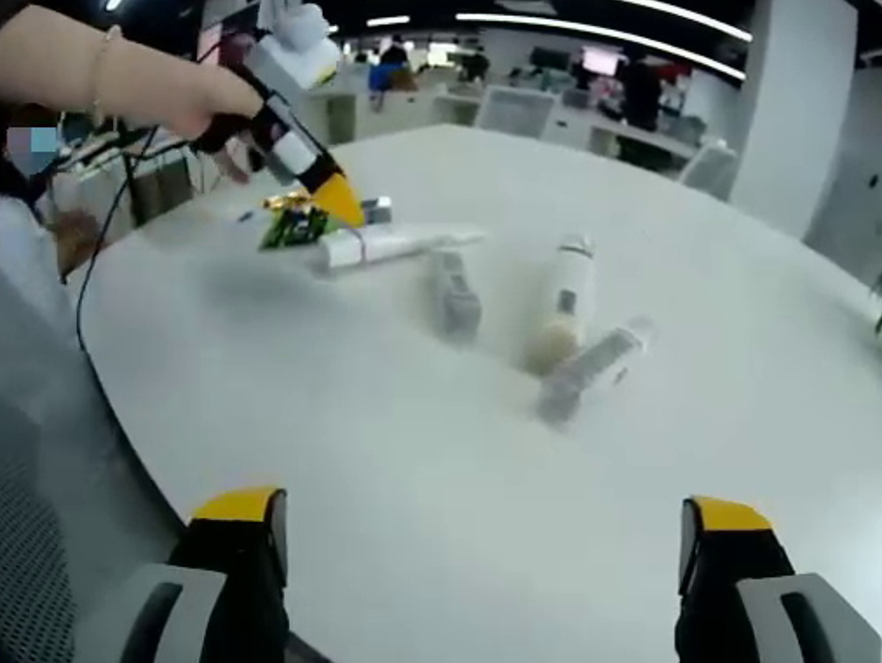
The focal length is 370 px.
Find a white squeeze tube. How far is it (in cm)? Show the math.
Location: (570, 295)
Edges: (542, 299), (590, 313)
Span in the image = √((590 - 542)² + (313 - 299)²) = 50 px
Actual span ≈ 3.7 cm
Depth = focal length · actual span / span in the image = 370 · 3.7 / 50 = 27.4 cm
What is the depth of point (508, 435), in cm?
21.4
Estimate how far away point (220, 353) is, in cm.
23.7
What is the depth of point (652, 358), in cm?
27.9
